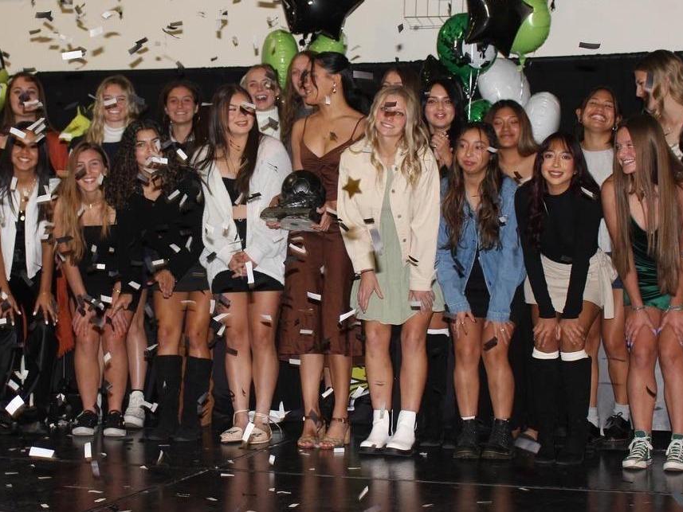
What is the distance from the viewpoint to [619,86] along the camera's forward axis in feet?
20.8

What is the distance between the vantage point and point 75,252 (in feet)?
17.3

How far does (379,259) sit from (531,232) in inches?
24.5

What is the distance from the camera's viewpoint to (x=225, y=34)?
7.08m

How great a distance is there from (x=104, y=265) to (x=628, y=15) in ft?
10.9

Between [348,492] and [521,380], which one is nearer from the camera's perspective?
[348,492]

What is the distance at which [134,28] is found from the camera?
7.24m

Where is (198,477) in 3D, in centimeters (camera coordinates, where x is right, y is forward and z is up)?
(-52, 411, -81)

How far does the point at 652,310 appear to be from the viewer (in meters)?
4.44

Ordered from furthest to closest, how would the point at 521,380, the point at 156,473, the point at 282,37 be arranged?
the point at 282,37 → the point at 521,380 → the point at 156,473

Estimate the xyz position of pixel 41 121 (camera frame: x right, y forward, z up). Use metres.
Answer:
(-1.45, 5.46, 0.65)

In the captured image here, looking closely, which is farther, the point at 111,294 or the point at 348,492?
the point at 111,294

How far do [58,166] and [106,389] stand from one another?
115 cm

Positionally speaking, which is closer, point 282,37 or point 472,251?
point 472,251

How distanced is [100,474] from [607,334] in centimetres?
217

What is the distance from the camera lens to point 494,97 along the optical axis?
5.66 m

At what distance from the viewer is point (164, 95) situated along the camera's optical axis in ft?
17.6

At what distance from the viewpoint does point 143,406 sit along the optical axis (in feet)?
17.9

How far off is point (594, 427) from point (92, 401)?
232 centimetres

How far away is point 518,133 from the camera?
16.2ft

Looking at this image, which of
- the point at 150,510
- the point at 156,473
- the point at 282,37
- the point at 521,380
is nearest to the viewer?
the point at 150,510

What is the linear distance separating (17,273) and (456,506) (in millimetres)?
2683

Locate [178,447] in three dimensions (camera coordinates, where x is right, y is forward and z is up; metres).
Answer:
(-0.69, 4.79, -0.81)
